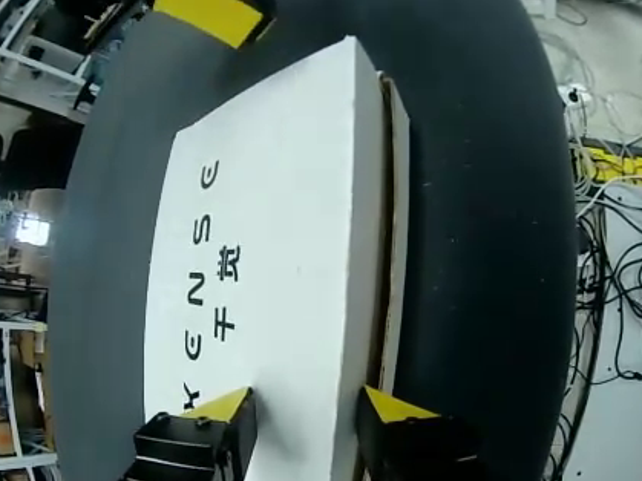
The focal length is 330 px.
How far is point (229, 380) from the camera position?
12.1 centimetres

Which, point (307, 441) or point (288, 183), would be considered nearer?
point (307, 441)

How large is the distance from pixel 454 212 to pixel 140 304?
265 mm

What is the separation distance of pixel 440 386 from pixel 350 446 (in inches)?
2.13

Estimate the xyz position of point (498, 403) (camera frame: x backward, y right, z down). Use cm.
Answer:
(-11.4, 8.0, 6.9)

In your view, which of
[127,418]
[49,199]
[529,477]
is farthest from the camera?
[49,199]

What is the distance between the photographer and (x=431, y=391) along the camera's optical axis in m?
0.130

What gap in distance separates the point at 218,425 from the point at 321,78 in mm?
132

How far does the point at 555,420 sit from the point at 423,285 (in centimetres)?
9.2

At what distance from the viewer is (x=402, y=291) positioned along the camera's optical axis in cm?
13.6

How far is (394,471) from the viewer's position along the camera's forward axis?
6.3 centimetres

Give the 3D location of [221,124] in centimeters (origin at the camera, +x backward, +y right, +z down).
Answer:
(-15.8, -5.1, -6.2)

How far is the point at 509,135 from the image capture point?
13.6cm

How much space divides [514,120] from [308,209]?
11.7 centimetres

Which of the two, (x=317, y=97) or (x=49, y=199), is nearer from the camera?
(x=317, y=97)

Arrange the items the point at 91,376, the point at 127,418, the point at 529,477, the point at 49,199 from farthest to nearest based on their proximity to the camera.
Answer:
the point at 49,199
the point at 91,376
the point at 127,418
the point at 529,477

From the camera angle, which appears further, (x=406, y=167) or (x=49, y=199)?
(x=49, y=199)

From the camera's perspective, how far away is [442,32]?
0.542 ft

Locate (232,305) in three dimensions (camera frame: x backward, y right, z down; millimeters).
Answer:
(-128, -37, 27)

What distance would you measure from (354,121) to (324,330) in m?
0.073

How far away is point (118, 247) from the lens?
0.302 meters

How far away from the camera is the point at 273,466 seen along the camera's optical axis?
3.97 inches

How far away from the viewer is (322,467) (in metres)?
0.090
